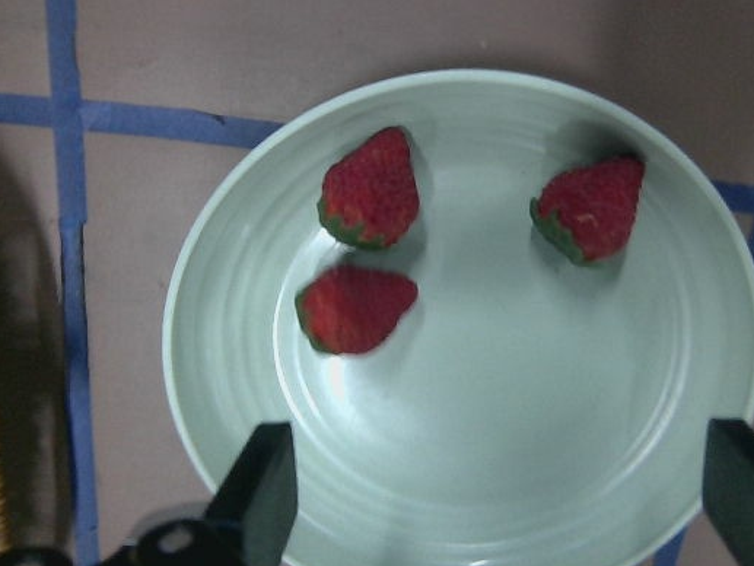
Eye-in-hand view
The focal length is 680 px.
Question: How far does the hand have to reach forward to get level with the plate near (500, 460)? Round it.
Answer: Around 8 centimeters

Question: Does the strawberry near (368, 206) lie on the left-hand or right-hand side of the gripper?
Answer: Left

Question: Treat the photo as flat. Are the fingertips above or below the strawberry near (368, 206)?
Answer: Below

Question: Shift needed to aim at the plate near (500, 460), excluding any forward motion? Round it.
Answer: Right by 1 centimeter; down by 5 centimeters

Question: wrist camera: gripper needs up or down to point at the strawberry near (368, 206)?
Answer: Up

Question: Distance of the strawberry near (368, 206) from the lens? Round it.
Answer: Around 20 centimeters

